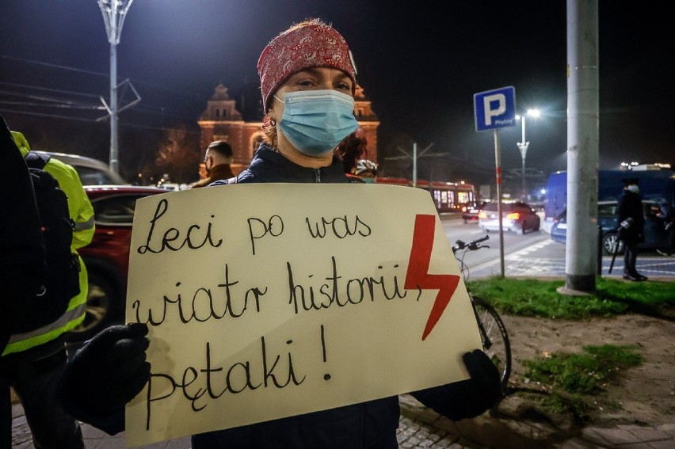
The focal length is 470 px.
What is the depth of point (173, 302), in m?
0.816
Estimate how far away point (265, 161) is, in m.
0.990
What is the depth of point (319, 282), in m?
0.878
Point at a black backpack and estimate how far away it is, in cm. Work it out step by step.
Position in the image: (54, 249)
Endpoints: (47, 155), (54, 320)
Size in pixels = √((54 - 47)² + (320 - 155)²) = 165 px
Actual size ≈ 42.1 cm
Distance from the camera = focal length × actual size / size in pixels = 470 × 42.1 / 165 = 119.9 cm
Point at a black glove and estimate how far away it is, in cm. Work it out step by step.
Position in the image: (106, 376)
Endpoints: (79, 420), (138, 323)
Size in pixels = √((138 - 79)² + (420 - 323)²) = 114 px
Actual size ≈ 18.4 cm
Distance from the camera = focal length × actual size / size in pixels = 470 × 18.4 / 114 = 75.9 cm
